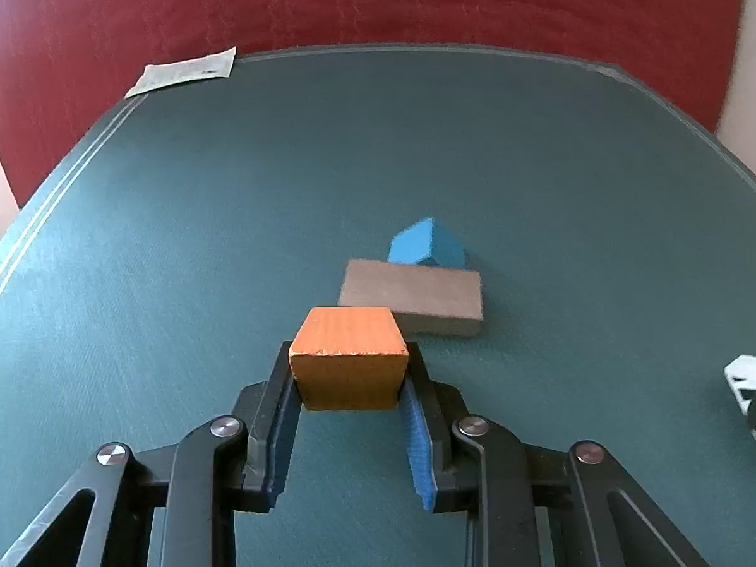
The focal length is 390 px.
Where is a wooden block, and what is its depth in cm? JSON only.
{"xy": [345, 355], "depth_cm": 9.4}
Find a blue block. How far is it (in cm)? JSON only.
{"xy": [426, 244], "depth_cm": 17.1}
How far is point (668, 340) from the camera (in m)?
0.140
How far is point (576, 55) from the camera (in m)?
0.545
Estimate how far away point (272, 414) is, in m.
0.079
